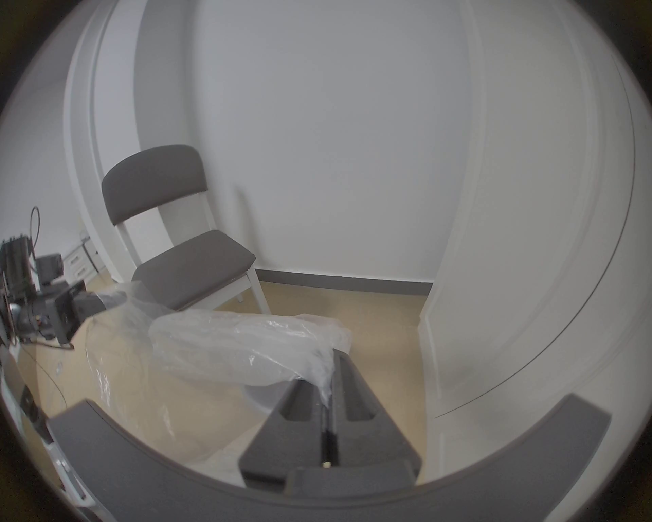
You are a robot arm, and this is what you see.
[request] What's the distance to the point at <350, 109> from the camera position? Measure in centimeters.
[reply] 47.7
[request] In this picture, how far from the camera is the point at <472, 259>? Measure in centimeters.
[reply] 33.6
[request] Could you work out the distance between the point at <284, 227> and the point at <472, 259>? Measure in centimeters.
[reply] 72.2
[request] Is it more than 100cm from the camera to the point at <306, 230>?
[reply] no
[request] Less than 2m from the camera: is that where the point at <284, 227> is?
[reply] yes
